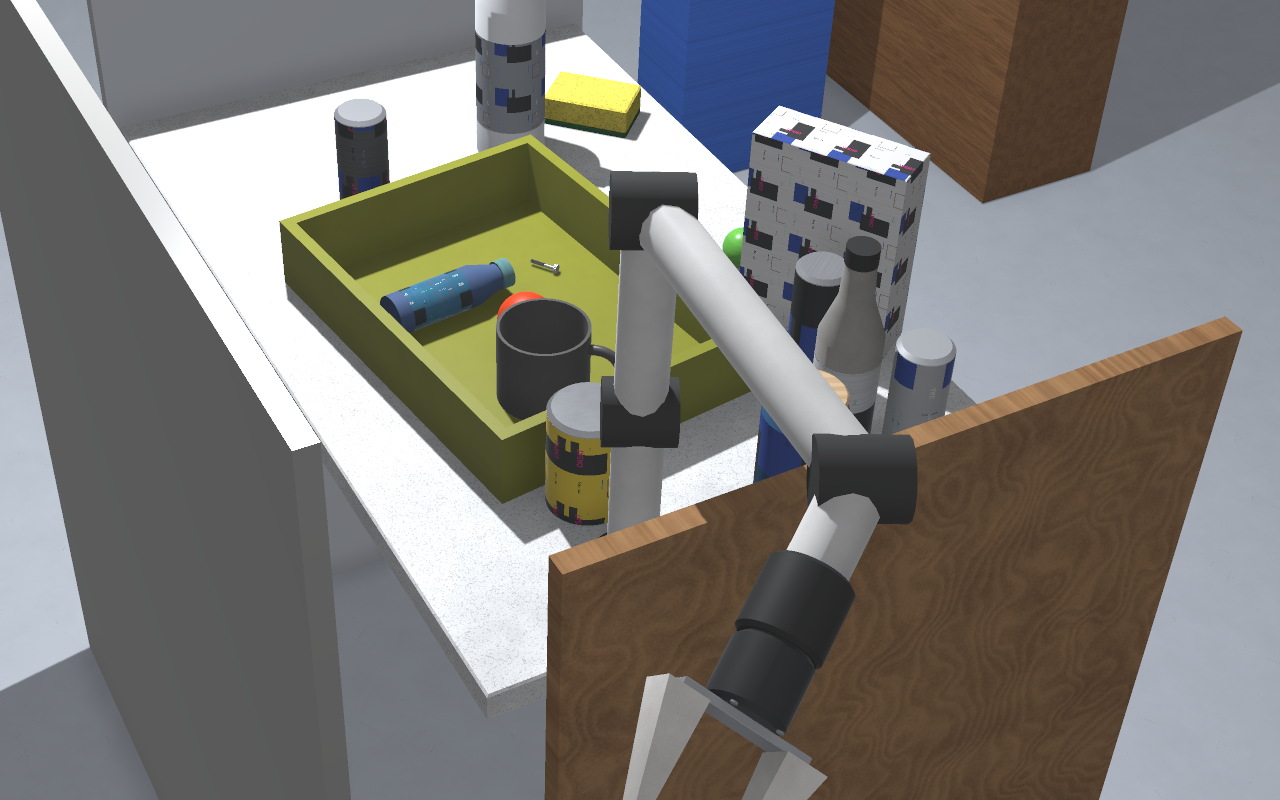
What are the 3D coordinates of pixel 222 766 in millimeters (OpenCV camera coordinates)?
(-413, 362, 1880)

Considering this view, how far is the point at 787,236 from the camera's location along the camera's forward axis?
1.83 metres

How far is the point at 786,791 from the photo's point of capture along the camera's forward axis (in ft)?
3.64

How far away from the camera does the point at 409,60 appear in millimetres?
2285

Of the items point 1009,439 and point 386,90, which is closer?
point 1009,439

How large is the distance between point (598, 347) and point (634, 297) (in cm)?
36.7

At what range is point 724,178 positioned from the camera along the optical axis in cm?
211.5

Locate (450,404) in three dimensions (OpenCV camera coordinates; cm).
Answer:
(-17.0, 0.4, 170.3)

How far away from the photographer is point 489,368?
183.2 cm

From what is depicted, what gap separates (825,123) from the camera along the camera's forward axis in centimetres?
180.3

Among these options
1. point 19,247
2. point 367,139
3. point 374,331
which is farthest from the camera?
point 19,247

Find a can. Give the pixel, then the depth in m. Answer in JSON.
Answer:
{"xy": [919, 379], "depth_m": 1.668}

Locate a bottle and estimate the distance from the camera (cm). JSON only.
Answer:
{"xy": [447, 294], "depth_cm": 186.2}

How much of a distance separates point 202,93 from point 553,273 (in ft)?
1.68

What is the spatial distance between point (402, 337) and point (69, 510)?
0.82 meters

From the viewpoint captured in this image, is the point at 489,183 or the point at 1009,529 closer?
the point at 1009,529

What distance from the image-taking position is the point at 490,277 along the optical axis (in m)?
1.89

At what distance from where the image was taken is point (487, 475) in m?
1.69

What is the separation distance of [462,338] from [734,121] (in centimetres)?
175.3
